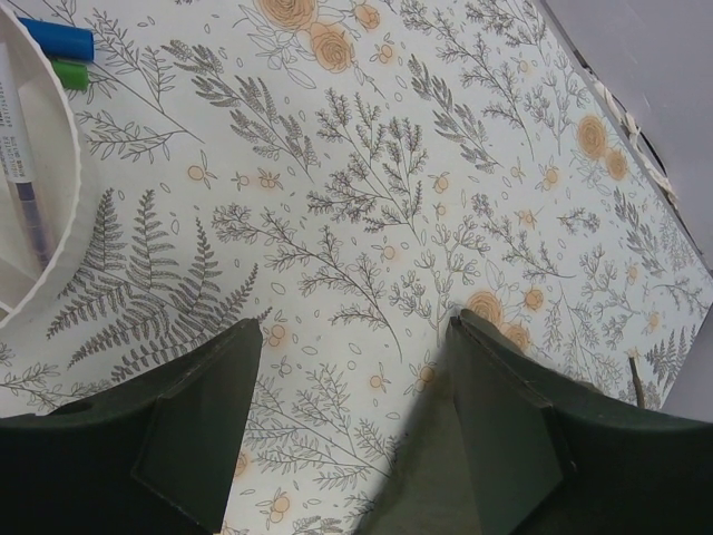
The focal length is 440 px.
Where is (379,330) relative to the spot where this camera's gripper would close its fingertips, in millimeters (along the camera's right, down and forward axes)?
(17, 21, 154)

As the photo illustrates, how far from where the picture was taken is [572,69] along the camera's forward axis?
384 millimetres

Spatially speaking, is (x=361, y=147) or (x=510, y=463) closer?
(x=510, y=463)

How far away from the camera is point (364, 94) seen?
29.8cm

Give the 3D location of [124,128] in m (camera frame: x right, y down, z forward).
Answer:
(-0.127, -0.078, 0.236)

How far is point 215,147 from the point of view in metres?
0.256

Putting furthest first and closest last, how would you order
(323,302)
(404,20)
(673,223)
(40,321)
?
(673,223), (404,20), (323,302), (40,321)

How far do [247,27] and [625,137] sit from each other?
1.245 feet

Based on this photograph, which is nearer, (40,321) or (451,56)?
(40,321)

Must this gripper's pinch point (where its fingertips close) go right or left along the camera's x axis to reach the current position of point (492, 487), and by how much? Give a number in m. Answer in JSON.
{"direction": "right", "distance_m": 0.033}

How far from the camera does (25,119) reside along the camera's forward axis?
0.522ft

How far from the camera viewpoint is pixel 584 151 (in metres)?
0.391

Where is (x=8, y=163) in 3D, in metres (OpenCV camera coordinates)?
(-0.126, -0.040, 0.157)

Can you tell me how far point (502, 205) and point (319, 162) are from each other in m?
0.157

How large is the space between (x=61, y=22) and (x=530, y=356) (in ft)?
1.258

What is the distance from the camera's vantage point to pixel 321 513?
28.5 centimetres

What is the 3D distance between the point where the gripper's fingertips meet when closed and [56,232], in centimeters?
13.5

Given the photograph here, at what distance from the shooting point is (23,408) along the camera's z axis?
0.218 m

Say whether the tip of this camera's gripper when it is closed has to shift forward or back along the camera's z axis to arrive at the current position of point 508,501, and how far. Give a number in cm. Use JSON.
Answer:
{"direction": "back", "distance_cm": 5.9}

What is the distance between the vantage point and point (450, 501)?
298mm

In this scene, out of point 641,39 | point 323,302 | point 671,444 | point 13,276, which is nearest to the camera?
point 671,444

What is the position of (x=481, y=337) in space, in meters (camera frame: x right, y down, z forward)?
(0.035, 0.018, 0.123)

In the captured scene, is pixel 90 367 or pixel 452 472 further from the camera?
pixel 452 472

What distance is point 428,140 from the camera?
1.049 ft

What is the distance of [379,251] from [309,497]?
16.8 centimetres

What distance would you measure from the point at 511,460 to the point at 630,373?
1.339 feet

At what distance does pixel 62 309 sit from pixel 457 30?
12.76 inches
